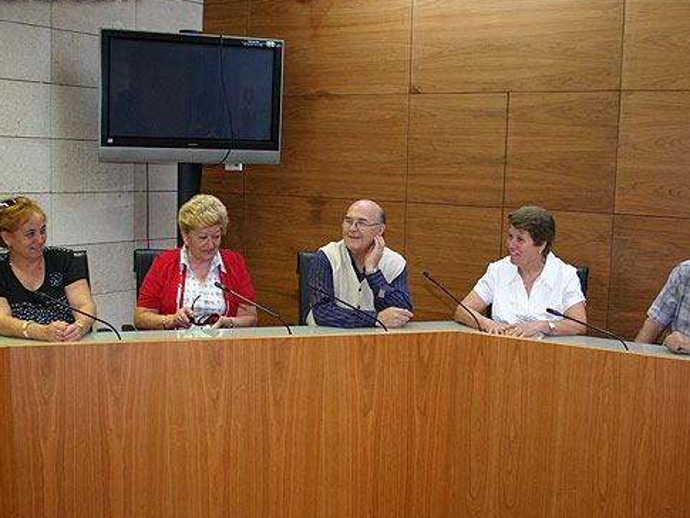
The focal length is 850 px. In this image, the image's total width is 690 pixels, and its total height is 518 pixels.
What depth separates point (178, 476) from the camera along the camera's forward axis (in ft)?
8.22

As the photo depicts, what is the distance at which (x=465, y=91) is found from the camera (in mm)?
4459

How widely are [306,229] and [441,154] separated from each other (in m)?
1.02

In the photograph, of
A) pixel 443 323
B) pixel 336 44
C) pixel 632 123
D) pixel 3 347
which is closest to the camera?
pixel 3 347

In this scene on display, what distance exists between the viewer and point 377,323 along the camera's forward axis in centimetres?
289

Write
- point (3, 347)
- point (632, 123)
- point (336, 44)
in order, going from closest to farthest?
point (3, 347) → point (632, 123) → point (336, 44)

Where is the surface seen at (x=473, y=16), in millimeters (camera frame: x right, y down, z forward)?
(666, -1262, 4405)

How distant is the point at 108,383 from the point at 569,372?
1.35m

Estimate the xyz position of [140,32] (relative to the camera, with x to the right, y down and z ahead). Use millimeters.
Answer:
(-1067, -1184, 4477)

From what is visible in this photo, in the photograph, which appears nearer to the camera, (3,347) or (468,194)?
(3,347)

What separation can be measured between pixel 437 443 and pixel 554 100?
2.14 metres

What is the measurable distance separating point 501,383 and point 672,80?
197 cm

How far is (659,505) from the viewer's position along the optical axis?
2426mm

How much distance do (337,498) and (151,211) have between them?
10.2ft

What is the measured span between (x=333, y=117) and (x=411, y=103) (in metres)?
0.53

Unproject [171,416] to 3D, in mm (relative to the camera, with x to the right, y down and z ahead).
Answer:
(-502, 456, 2493)

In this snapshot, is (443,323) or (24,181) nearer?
(443,323)

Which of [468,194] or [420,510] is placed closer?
[420,510]

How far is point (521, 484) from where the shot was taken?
2.63m

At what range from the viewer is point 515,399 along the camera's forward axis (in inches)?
104

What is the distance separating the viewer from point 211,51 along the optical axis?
4645 millimetres

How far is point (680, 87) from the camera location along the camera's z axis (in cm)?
383

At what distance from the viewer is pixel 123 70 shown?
14.8 ft
